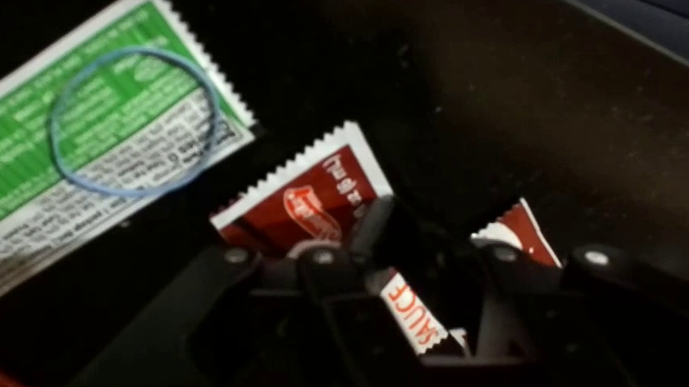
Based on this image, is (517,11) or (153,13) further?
(517,11)

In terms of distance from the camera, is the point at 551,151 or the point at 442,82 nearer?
the point at 442,82

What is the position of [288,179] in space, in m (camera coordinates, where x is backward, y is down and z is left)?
(-0.150, -0.004, 0.015)

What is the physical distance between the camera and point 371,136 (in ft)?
0.499

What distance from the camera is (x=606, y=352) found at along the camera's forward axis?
0.312 ft

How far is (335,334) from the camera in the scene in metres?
0.095

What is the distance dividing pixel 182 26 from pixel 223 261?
0.169 ft

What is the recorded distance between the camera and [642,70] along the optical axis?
168mm

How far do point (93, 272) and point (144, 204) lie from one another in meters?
0.025

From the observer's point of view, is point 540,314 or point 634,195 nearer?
point 540,314

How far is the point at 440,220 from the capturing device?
17.6 cm

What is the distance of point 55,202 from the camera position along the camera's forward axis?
0.135 m

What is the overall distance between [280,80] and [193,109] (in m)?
0.022

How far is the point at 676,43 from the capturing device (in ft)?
0.794

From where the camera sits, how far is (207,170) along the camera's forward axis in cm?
14.3

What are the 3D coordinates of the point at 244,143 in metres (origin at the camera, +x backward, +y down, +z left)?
(-0.142, -0.012, 0.025)

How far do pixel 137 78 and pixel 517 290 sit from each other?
94mm
